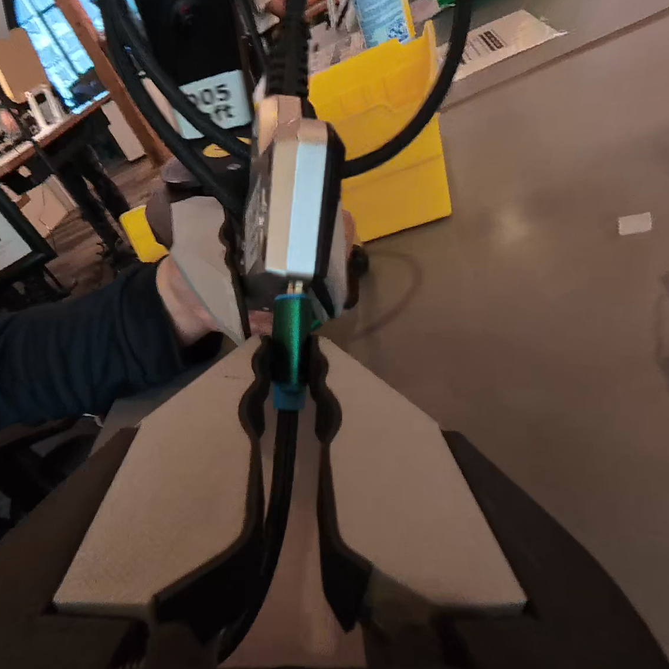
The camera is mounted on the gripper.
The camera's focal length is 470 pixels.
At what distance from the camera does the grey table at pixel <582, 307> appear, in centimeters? 27.8
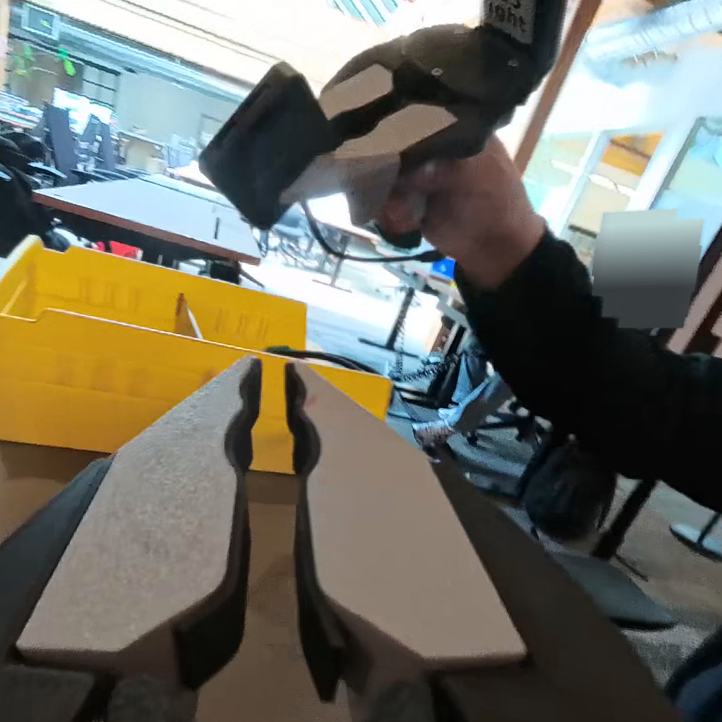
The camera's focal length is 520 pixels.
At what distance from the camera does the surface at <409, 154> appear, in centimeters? 28.5
